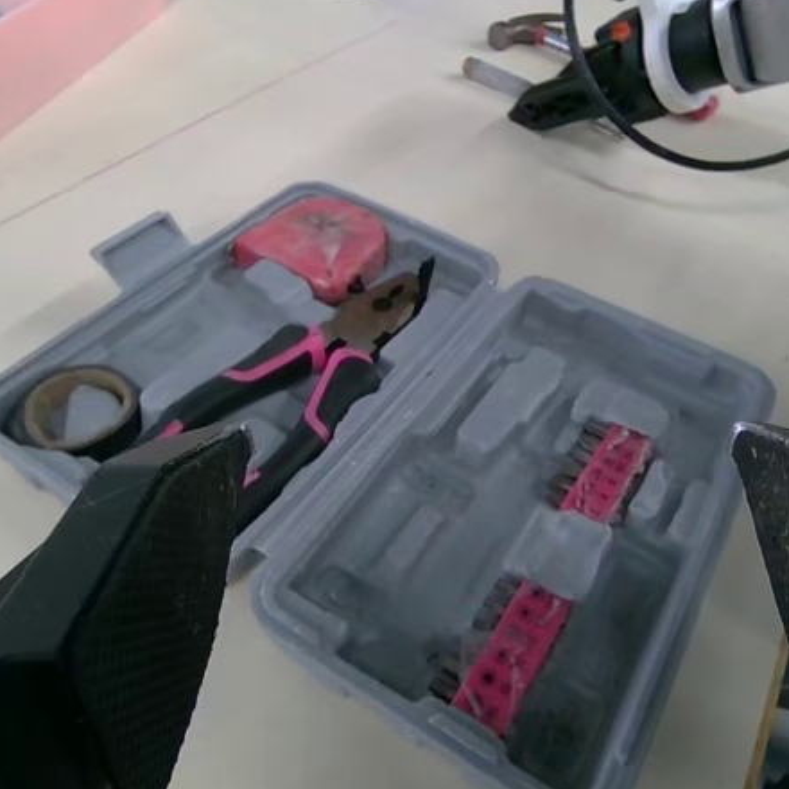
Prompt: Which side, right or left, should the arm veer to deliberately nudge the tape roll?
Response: Left.

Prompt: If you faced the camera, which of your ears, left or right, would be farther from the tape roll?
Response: Left.

